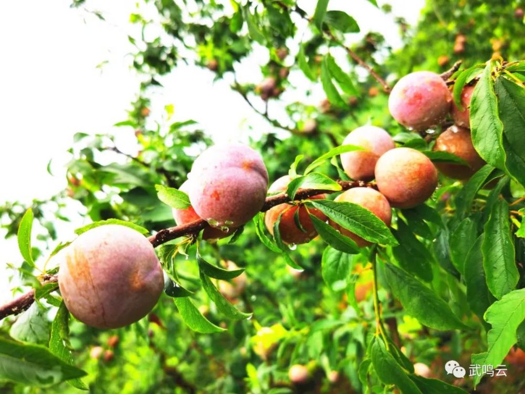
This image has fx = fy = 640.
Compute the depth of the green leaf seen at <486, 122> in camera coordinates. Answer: 347 mm.
